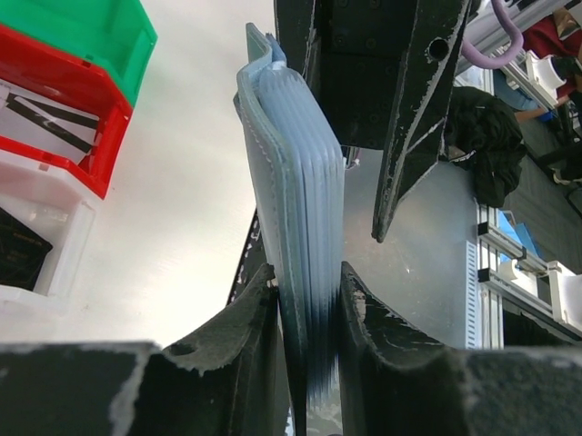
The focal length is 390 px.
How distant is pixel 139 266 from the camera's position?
452mm

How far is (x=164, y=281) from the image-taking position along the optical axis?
1.512 feet

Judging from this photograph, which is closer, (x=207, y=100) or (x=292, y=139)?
(x=292, y=139)

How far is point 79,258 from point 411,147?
0.348 metres

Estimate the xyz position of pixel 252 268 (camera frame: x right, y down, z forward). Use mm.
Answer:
(-51, 67, 527)

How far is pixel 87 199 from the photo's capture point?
398mm

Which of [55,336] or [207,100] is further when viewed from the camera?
[207,100]

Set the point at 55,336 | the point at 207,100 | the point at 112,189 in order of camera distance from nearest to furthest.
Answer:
the point at 55,336 < the point at 112,189 < the point at 207,100

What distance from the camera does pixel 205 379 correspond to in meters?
0.050

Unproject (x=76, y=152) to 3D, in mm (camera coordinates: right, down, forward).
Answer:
(-236, -73, 446)

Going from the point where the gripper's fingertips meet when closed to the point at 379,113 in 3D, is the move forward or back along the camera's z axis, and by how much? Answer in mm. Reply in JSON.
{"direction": "forward", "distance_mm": 58}

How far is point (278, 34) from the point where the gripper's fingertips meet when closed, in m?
0.104

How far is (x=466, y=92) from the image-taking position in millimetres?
864

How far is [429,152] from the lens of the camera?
17.7cm

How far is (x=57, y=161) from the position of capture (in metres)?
0.364

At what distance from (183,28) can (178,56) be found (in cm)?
5.6

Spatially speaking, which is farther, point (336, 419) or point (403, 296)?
point (403, 296)

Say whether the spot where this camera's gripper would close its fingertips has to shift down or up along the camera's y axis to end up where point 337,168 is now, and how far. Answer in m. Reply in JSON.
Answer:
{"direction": "up", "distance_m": 0.031}

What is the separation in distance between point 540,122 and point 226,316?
450.6 cm

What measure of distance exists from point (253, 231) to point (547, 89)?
128.7 cm

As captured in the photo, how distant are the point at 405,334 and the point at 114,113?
0.451 meters

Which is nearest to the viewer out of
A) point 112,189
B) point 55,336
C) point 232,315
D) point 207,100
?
point 232,315

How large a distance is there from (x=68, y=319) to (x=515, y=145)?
0.914m

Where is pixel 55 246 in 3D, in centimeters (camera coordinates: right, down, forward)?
(-23.8, 2.9, 40.8)

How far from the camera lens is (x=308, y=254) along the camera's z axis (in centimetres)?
10.4

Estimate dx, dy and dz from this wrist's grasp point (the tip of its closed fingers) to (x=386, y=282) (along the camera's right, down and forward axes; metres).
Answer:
(0.155, 0.090, 0.504)

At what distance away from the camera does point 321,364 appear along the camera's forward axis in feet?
0.391
